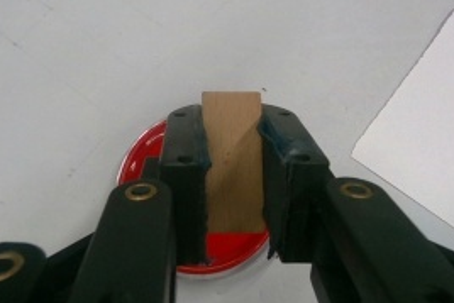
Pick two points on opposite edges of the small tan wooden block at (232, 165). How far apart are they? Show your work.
Actual span: about 3.8 cm
Opposite edges: (231, 93), (233, 230)
Apparent span = sqrt((233 - 231)^2 + (230 - 93)^2) = 137 px
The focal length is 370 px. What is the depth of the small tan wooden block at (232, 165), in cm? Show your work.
Distance = focal length * actual span / apparent span = 370 * 3.8 / 137 = 10.3 cm
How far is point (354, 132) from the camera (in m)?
0.186
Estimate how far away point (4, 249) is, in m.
0.065
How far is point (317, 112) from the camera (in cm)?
19.0
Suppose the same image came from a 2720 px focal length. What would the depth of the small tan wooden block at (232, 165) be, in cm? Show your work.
Distance = focal length * actual span / apparent span = 2720 * 3.8 / 137 = 75.4 cm
